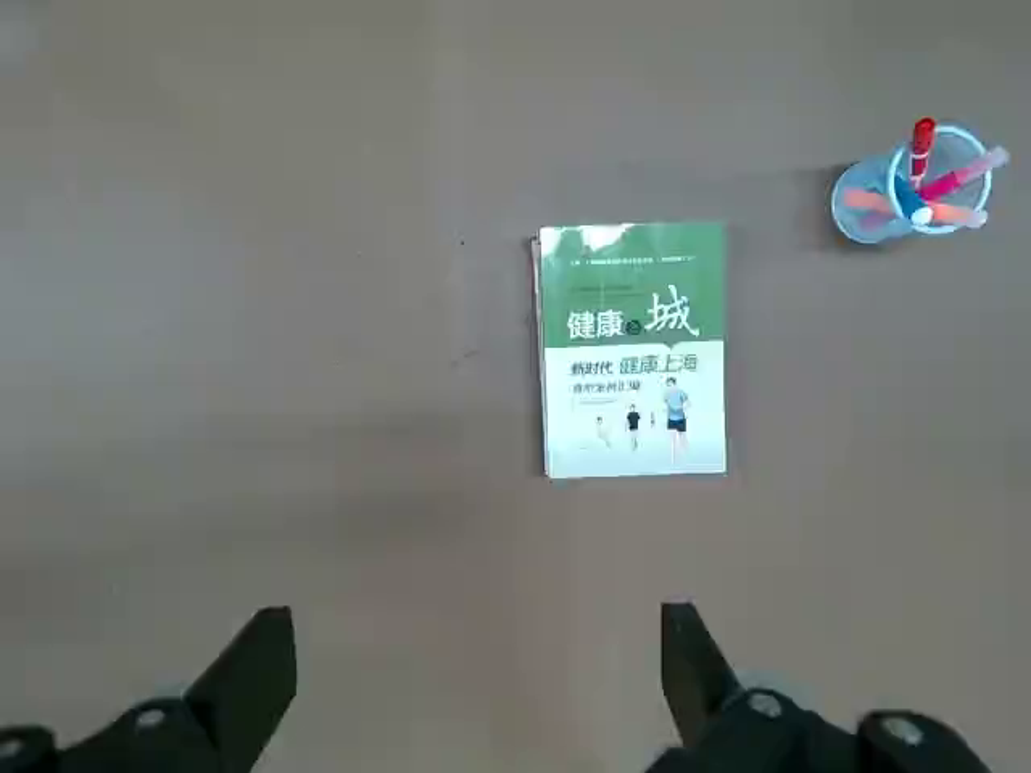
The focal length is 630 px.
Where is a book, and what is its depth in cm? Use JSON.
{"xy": [632, 326], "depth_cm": 59.3}
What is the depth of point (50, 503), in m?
0.65
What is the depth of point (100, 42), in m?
0.60
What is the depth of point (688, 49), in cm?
60.7
